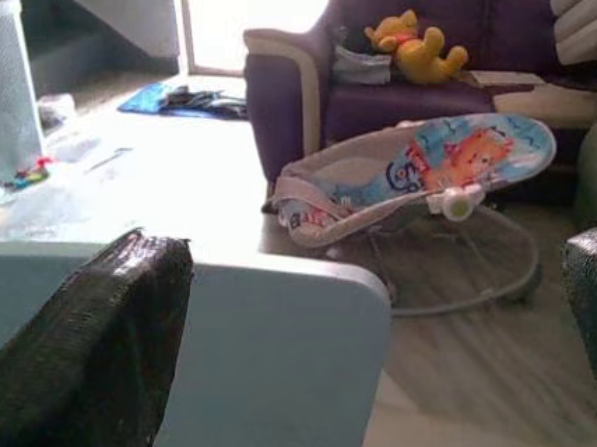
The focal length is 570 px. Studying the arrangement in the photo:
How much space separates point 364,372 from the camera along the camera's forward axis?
43.0cm

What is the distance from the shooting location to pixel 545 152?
4.189 feet

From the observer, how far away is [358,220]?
1.23 meters

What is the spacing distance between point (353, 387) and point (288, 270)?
0.352 ft

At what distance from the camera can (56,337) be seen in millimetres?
67

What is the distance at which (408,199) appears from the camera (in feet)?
4.01

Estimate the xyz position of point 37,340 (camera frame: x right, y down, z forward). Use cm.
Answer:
(-3.0, 1.4, 6.8)

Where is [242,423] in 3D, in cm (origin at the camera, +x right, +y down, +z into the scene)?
(-4.4, 16.2, 46.4)

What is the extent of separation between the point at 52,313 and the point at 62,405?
1.5 centimetres

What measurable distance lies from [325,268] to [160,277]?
34.0cm

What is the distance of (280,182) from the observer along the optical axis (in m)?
1.47

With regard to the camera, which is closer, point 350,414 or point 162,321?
point 162,321

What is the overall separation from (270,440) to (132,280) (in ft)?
1.40

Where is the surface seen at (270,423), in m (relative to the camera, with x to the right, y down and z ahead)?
(-0.022, 0.161, 0.461)

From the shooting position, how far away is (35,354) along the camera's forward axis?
6.6 cm

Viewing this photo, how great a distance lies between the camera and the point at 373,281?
1.376 feet

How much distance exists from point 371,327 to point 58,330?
36.3 centimetres

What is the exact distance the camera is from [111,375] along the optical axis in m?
0.07

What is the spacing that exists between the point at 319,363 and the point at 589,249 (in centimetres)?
35.9
